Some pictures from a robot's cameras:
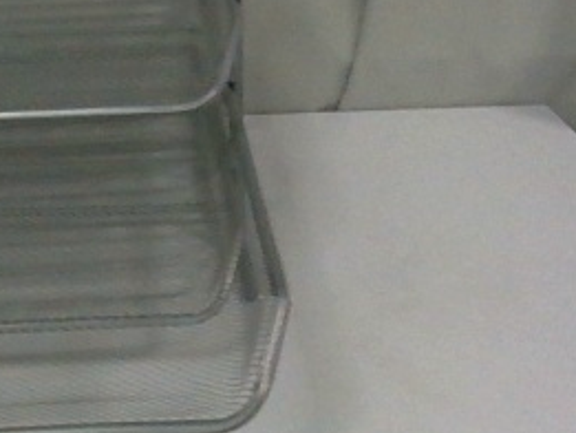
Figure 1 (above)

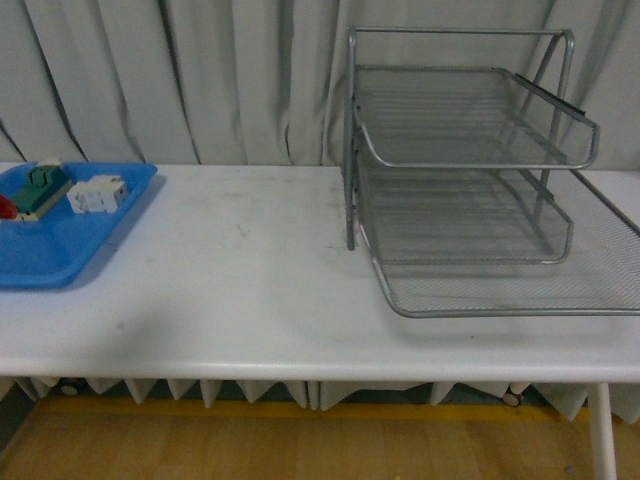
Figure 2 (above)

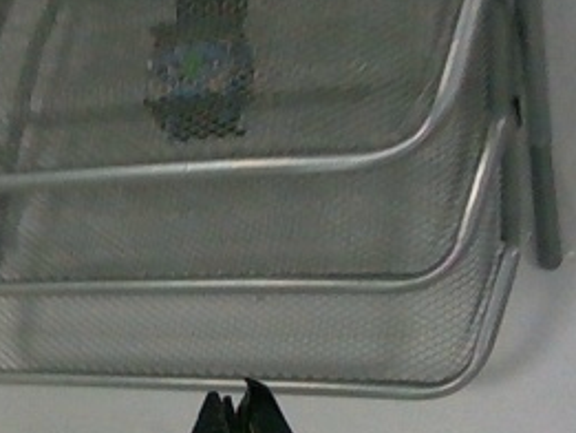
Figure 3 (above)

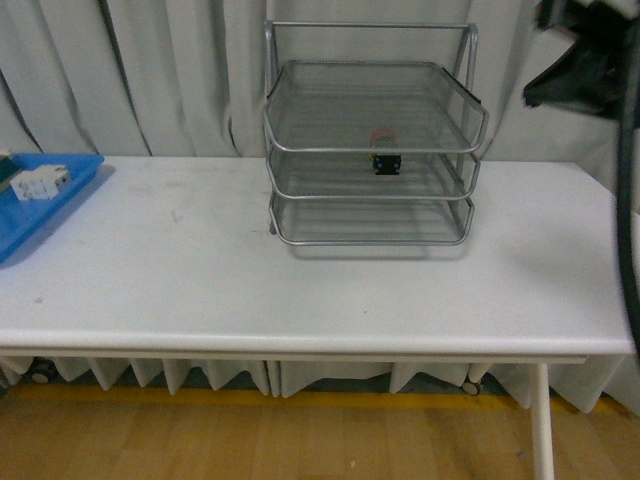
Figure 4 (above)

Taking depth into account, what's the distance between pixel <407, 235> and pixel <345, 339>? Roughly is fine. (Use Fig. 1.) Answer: 133mm
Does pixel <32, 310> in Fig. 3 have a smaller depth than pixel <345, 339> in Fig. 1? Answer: yes
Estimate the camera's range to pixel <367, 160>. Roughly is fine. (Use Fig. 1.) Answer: 742mm
